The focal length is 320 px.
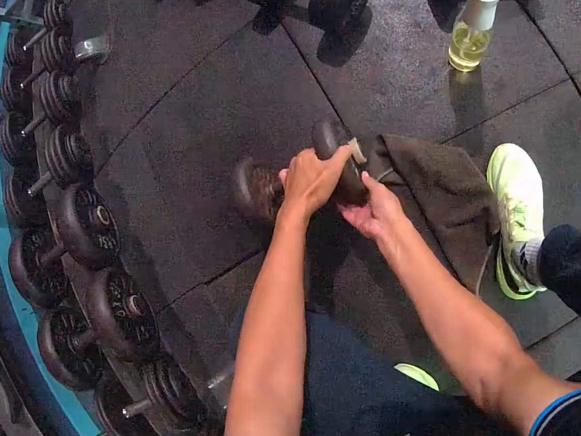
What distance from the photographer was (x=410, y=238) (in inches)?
16.35

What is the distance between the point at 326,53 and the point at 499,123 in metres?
0.393

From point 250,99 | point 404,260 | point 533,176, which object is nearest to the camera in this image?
point 404,260

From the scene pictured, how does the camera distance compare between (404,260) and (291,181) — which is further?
(291,181)

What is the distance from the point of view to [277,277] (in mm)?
393

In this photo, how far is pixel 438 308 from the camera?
33.0cm

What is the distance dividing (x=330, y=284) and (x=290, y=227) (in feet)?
0.936

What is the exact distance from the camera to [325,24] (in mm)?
618

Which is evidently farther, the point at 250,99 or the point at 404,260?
the point at 250,99

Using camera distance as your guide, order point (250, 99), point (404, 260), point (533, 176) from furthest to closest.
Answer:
point (250, 99) → point (533, 176) → point (404, 260)

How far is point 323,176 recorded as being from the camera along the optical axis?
1.498 feet

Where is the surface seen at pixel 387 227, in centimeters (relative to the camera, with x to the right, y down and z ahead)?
(13.8, 1.4, 44.2)

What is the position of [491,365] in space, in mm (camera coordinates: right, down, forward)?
(207, 160, 262)

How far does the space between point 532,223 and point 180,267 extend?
2.304ft

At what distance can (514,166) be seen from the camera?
454mm

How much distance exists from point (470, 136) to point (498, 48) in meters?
0.214

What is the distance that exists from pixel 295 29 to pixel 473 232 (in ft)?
1.944

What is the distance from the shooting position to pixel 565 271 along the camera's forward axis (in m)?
0.277

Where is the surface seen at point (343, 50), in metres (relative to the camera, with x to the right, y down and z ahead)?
(0.096, -0.358, 0.609)

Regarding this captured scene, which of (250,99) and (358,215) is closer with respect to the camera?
(358,215)

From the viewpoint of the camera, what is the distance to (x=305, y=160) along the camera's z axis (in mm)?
487

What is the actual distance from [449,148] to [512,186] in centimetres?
14.6

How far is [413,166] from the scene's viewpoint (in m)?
0.568
